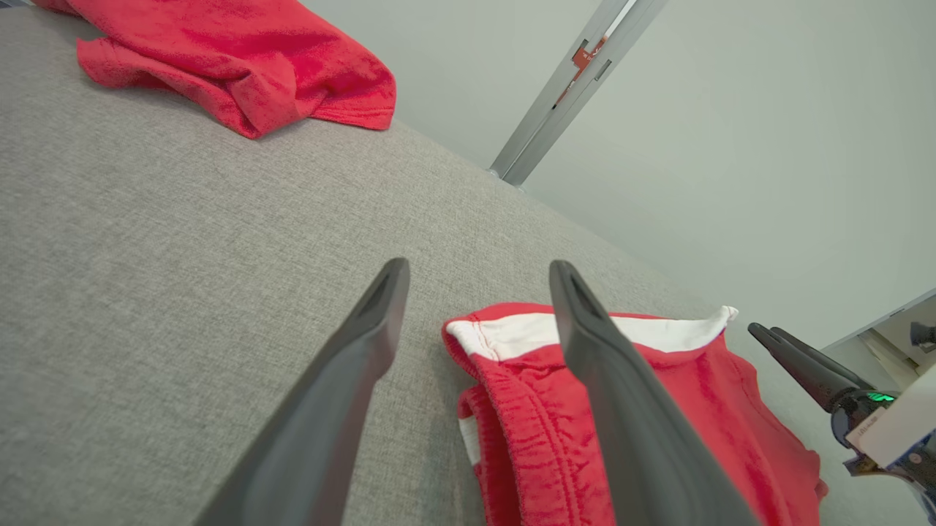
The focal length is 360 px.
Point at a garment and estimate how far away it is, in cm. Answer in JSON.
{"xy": [303, 66], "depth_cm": 25.6}
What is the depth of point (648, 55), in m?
0.552
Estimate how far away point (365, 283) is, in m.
0.184
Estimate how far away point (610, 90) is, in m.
0.590
